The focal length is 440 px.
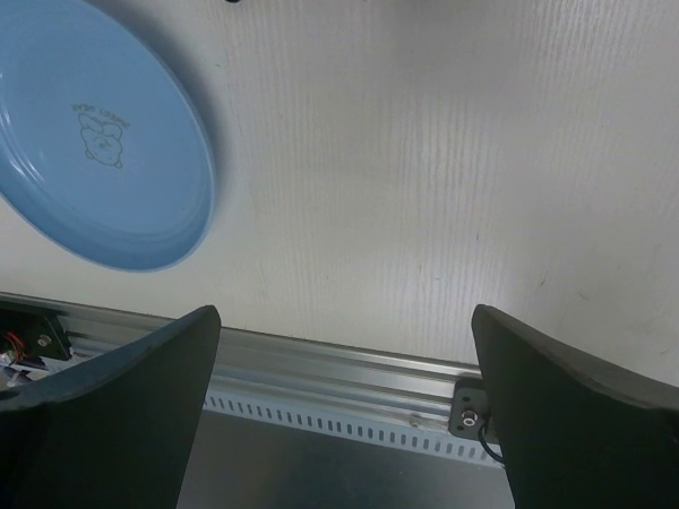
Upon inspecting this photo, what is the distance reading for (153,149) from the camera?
31.2 cm

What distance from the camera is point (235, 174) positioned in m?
0.310

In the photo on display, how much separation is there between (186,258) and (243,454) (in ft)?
0.987

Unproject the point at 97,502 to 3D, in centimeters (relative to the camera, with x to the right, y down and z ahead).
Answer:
(-4.5, 4.6, 8.0)

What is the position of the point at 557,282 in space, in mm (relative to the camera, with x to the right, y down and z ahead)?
(146, 19, 293)

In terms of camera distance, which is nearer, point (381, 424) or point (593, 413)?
point (593, 413)

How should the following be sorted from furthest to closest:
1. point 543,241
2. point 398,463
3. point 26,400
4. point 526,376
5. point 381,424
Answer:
point 398,463 > point 381,424 > point 543,241 > point 526,376 > point 26,400

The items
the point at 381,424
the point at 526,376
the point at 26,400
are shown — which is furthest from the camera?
the point at 381,424

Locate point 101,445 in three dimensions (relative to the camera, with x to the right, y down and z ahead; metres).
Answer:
(-0.044, 0.035, 0.081)

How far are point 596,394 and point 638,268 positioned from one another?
0.804 ft

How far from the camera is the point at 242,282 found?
1.199 feet

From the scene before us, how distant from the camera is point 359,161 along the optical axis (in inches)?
11.08

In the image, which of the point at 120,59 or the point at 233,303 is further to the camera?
the point at 233,303

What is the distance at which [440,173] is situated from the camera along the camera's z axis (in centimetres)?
27.2

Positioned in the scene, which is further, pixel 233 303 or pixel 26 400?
pixel 233 303

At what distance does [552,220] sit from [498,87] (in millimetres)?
89

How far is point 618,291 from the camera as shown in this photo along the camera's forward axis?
28.5cm

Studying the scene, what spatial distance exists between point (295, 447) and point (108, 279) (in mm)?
262

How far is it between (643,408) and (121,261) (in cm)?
37.2

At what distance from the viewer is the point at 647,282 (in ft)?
0.906

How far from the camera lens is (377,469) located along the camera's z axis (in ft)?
1.530

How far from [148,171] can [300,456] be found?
346 millimetres

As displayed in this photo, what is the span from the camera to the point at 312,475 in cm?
50.7
